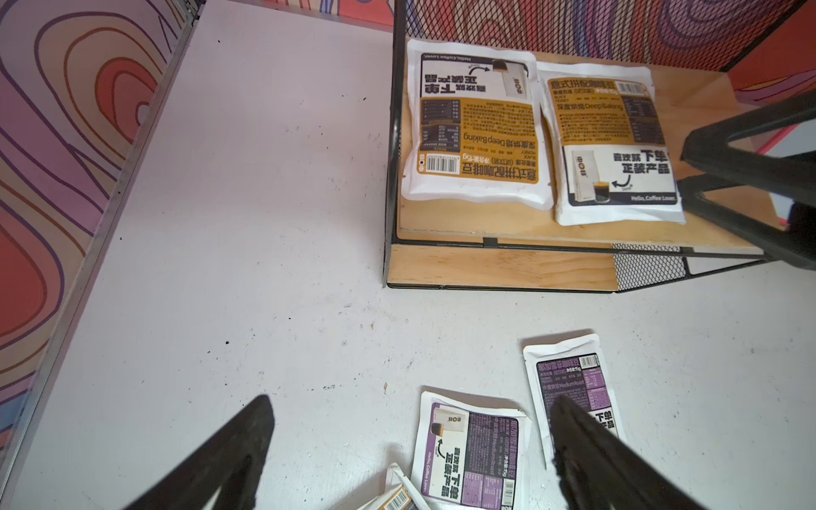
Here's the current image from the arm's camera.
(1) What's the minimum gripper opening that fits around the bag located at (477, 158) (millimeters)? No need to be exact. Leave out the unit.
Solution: 88
